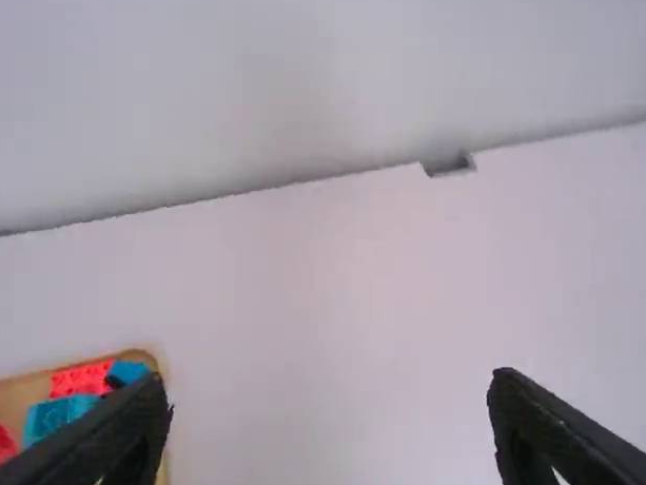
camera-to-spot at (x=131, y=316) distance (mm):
442
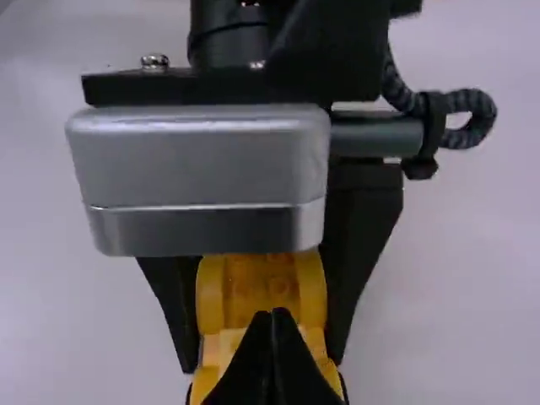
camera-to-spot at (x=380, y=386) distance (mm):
145
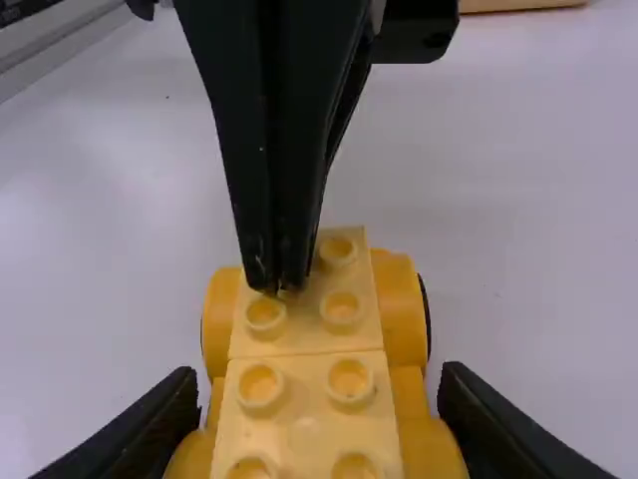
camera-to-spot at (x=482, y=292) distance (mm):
133
